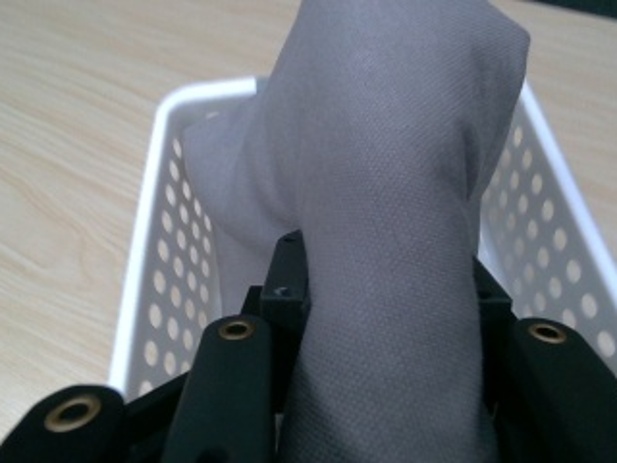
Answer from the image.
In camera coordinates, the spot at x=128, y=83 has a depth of 0.32 m.
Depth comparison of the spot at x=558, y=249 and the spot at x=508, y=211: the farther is the spot at x=508, y=211.
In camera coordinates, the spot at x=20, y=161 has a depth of 0.29 m.
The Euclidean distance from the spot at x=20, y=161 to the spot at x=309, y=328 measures 0.30 m.
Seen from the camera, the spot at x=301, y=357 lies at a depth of 0.07 m.
